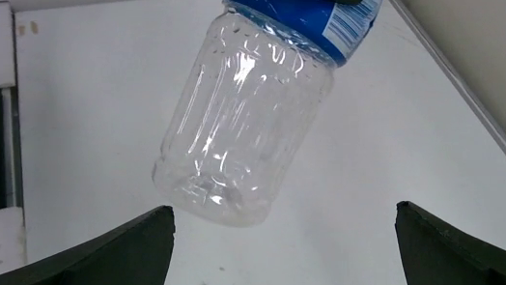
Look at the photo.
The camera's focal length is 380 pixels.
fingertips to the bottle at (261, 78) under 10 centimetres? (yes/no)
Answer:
Yes.
